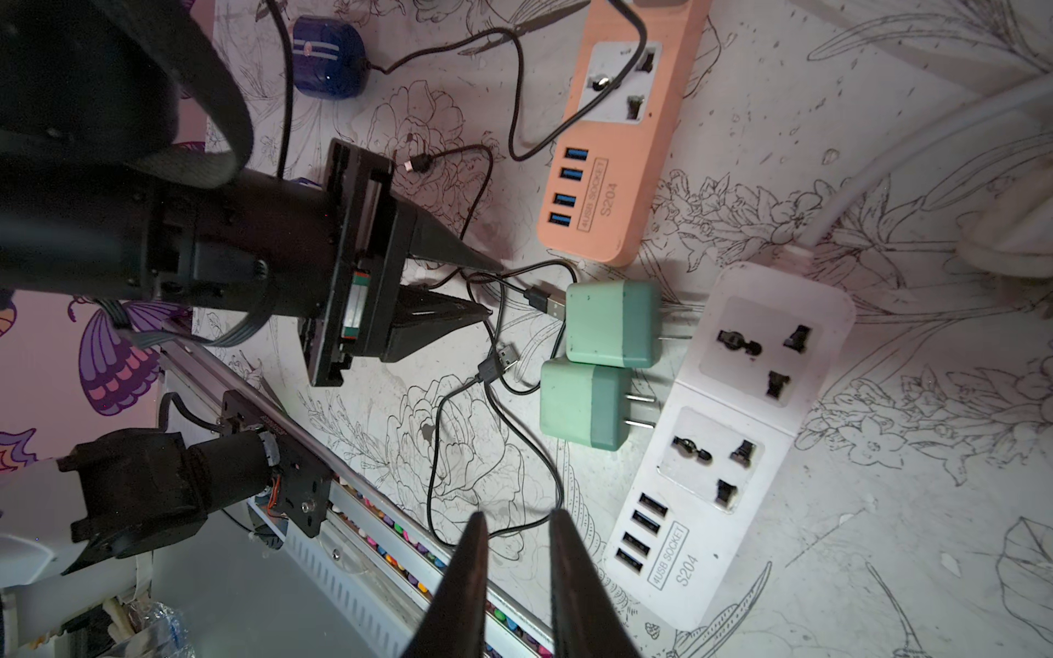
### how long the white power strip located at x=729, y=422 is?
Approximately 171 mm

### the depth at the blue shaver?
Approximately 288 mm

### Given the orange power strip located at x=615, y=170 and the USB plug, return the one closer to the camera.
The orange power strip

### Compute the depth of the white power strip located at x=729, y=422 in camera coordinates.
Approximately 160 mm

